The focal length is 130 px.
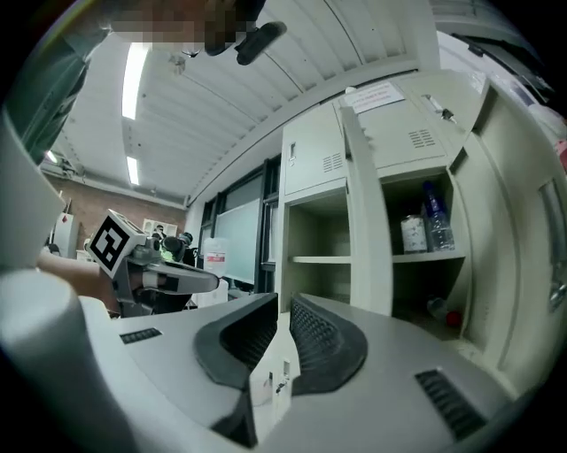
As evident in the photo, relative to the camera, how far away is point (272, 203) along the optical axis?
5.497 ft

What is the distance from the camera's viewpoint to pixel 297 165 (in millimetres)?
518

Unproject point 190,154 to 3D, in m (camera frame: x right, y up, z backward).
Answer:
(-1.739, 1.383, -2.018)

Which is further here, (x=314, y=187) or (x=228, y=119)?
(x=228, y=119)

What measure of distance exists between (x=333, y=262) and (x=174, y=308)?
412 millimetres

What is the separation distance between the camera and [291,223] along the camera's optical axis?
539 mm

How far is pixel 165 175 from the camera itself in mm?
2515

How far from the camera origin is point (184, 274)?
15.0 centimetres

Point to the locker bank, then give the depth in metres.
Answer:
[372, 133], 0.332 metres

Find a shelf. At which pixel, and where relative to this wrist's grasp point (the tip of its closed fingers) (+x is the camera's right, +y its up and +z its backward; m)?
(314, 259), offset (0.111, -0.053, -0.340)

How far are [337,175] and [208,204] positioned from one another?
3.888 metres

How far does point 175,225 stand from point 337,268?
180.82 inches

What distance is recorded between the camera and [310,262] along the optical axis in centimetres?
45.4

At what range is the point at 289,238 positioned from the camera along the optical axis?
0.520 meters

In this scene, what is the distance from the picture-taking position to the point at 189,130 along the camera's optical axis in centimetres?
151.0

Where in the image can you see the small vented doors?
(312, 161)

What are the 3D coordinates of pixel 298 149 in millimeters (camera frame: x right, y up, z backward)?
(59, 341, -533)

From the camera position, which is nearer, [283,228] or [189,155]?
[283,228]

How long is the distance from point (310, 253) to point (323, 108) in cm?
69.8

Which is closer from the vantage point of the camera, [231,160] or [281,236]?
[281,236]
